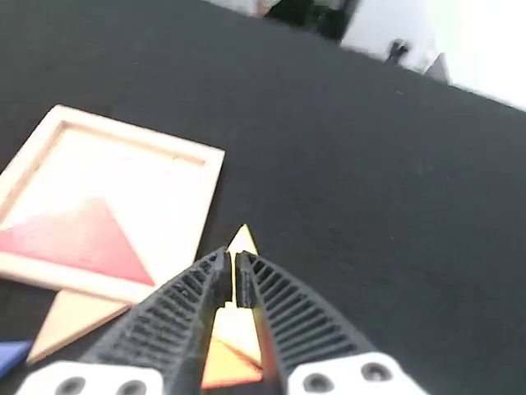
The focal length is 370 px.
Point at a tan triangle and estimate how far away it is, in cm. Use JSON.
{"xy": [74, 322], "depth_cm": 18.1}
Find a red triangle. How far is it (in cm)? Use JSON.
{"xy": [74, 239], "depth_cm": 20.5}
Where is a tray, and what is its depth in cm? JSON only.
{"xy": [140, 137], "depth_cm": 25.3}
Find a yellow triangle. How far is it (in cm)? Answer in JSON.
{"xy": [243, 240], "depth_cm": 22.0}
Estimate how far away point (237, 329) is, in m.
0.197
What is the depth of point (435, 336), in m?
0.217
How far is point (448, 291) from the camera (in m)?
0.235
